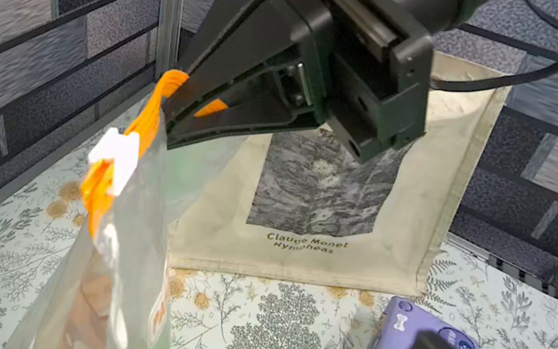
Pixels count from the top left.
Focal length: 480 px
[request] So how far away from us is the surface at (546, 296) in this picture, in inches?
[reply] It's roughly 31.9 in from the lens.
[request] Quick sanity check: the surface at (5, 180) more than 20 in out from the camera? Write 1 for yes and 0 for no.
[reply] 1
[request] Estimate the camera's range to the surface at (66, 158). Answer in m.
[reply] It's roughly 0.745 m from the lens.
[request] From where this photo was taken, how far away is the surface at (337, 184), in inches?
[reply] I'd estimate 23.1 in.
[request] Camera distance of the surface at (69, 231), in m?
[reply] Roughly 0.652 m from the viewpoint.
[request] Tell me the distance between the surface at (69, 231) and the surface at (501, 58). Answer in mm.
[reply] 634 mm
